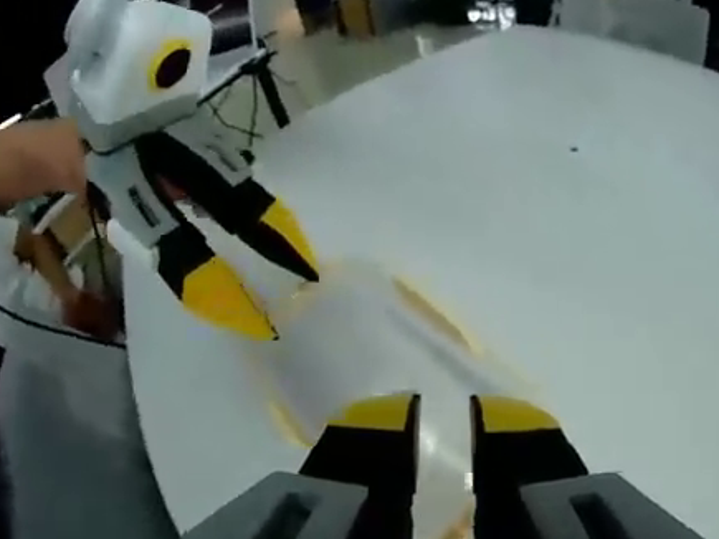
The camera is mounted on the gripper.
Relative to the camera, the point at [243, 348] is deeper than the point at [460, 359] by 3.0 inches.
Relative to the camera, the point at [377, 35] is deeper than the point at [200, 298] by 162.9 inches.
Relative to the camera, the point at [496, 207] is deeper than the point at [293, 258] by 5.3 inches.
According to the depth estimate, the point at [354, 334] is 11.4 inches from the camera.
